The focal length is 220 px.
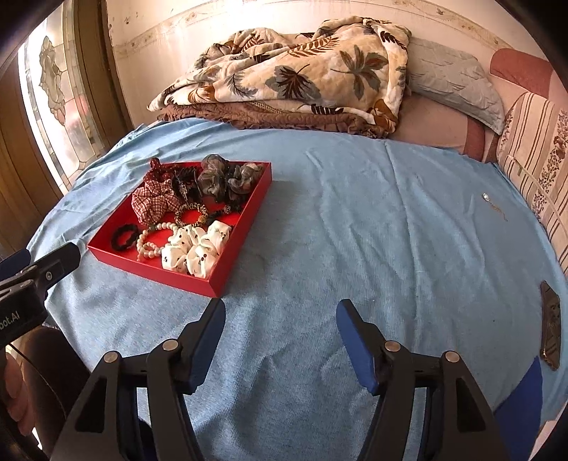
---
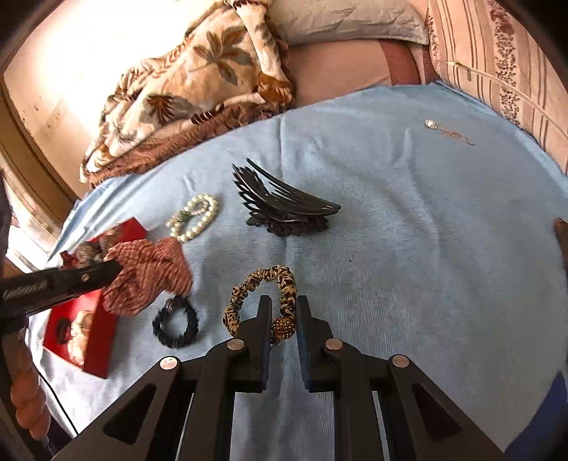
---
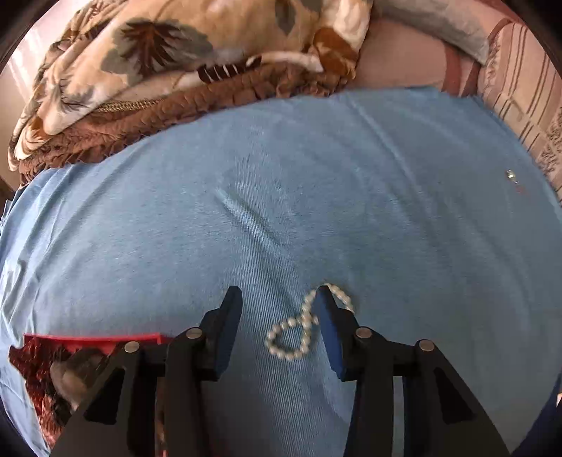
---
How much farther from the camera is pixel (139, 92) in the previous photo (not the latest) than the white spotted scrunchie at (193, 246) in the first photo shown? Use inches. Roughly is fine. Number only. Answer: 7
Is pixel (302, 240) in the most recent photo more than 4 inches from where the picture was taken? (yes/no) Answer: yes
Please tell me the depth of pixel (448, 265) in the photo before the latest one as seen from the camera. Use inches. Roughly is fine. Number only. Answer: 5
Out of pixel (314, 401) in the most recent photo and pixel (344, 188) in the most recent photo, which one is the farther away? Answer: pixel (344, 188) in the most recent photo
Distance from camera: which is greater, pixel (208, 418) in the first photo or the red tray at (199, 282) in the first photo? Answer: red tray at (199, 282) in the first photo
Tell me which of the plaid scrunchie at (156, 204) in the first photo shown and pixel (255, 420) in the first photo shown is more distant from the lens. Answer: plaid scrunchie at (156, 204) in the first photo shown
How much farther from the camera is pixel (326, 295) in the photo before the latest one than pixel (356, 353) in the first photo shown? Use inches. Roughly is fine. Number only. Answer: 3
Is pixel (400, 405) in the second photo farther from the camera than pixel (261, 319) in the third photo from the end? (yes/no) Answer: no
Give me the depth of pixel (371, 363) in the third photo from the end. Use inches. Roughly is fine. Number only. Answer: 3
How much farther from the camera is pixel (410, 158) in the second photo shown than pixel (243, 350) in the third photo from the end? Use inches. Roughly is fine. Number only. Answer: 1
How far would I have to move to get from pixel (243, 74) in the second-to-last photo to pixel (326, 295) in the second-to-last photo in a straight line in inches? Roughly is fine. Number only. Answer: 19
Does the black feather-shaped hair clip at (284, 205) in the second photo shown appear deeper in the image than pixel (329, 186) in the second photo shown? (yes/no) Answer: no
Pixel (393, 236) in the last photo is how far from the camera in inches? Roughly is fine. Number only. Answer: 6
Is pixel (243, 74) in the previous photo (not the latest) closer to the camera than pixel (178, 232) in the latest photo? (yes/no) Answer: no
